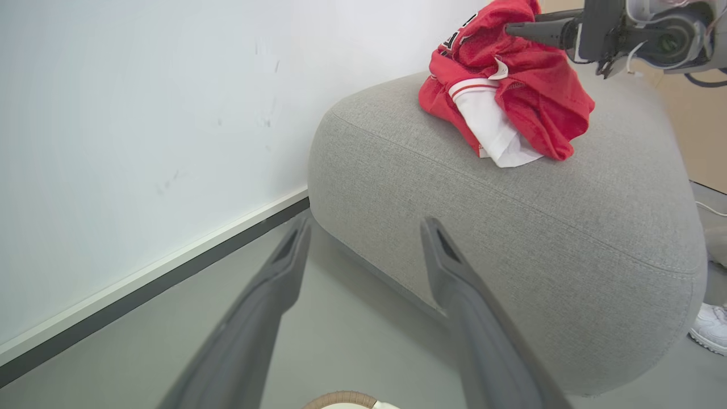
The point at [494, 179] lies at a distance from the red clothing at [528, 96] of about 102 millimeters.
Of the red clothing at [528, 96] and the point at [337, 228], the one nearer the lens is the red clothing at [528, 96].
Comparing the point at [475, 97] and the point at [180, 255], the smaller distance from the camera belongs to the point at [475, 97].
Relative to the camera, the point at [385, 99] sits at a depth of 423 millimeters.
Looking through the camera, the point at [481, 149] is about 328 millimeters away.
